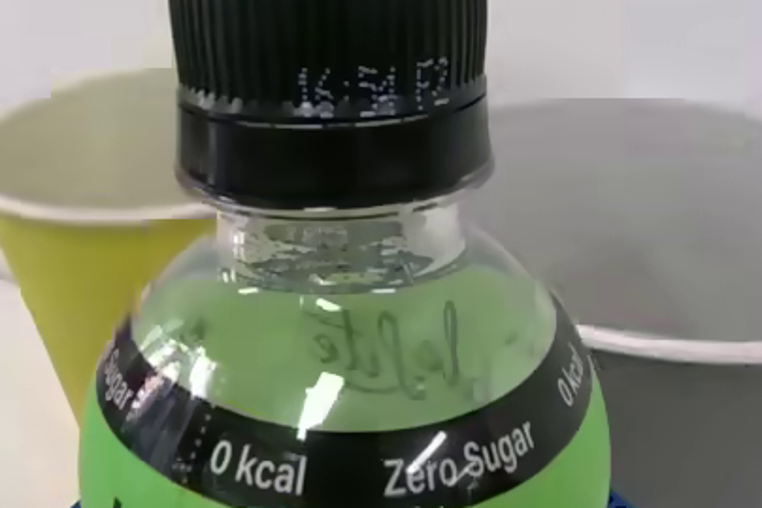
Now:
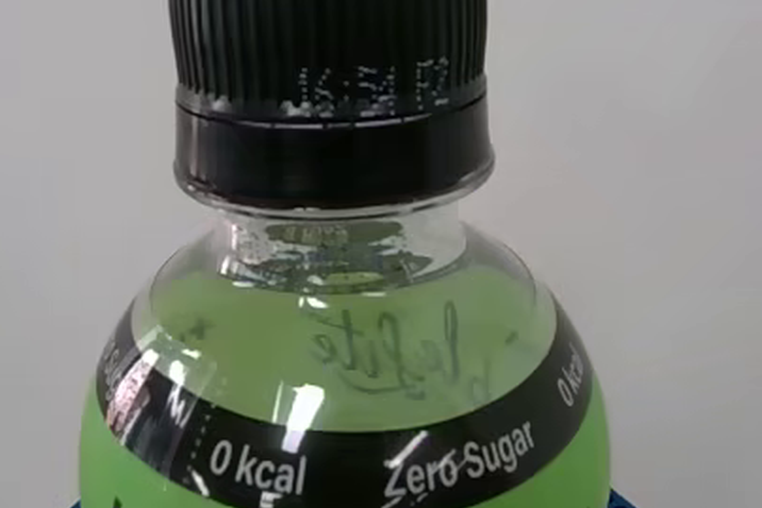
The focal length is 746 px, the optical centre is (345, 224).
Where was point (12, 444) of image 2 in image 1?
out of view
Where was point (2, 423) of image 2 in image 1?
out of view
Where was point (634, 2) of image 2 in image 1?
out of view
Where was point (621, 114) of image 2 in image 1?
out of view
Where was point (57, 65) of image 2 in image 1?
out of view
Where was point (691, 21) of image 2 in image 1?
out of view
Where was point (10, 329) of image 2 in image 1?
out of view
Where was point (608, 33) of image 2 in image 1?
out of view
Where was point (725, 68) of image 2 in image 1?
out of view
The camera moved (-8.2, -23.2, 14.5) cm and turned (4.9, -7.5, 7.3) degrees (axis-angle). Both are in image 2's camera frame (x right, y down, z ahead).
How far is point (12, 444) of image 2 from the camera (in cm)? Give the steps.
Match in image 1: out of view, so can't triangulate
Estimated depth ≈ 47.2 cm
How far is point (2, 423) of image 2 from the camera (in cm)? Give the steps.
Match in image 1: out of view, so can't triangulate
Estimated depth ≈ 46.6 cm
